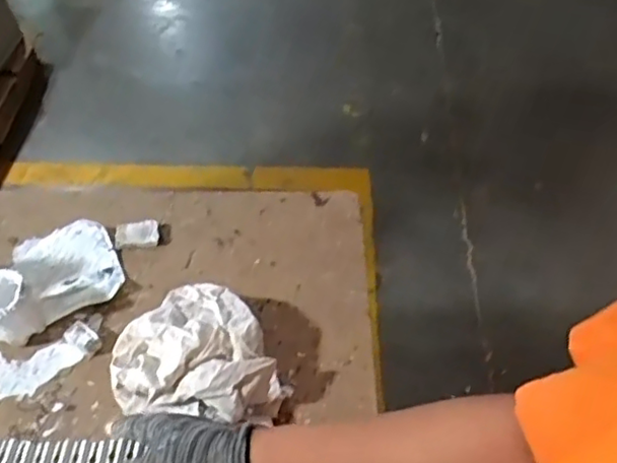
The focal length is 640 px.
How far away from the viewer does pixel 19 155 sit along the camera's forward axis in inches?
100.73

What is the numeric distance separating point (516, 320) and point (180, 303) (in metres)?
1.39

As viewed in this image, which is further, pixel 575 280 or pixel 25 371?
pixel 575 280

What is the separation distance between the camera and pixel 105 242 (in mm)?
802

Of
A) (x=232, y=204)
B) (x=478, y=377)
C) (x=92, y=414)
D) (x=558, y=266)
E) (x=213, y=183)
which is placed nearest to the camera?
(x=92, y=414)

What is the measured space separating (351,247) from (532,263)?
1.21 metres

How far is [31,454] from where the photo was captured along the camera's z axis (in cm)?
58.6

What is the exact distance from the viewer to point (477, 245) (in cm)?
188.8

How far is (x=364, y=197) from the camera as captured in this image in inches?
81.36

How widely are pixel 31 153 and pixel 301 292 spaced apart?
86.28 inches

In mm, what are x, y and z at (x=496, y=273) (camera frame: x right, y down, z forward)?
(537, 122, 1874)

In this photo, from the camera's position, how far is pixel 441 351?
1670 millimetres

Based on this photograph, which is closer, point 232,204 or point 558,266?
point 232,204

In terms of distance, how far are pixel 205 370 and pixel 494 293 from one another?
55.29 inches

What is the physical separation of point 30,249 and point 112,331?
17.0cm

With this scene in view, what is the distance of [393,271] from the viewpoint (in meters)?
1.89

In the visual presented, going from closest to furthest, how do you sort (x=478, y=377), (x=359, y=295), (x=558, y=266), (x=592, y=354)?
(x=592, y=354), (x=359, y=295), (x=478, y=377), (x=558, y=266)

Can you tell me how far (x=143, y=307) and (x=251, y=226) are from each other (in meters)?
0.18

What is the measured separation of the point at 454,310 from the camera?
1.86 m

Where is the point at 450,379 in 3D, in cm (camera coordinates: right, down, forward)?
(34.3, 35.9, 157.6)

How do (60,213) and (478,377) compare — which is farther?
(478,377)

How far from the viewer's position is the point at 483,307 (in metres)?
1.88

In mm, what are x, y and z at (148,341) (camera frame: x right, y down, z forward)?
(-171, 118, 679)
